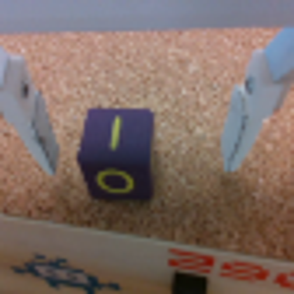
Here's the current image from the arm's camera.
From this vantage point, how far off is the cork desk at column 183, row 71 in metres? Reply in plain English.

The depth is 0.261 meters.

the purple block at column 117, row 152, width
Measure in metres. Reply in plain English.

Looks like 0.034 meters.

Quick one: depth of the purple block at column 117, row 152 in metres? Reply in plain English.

About 0.176 meters.

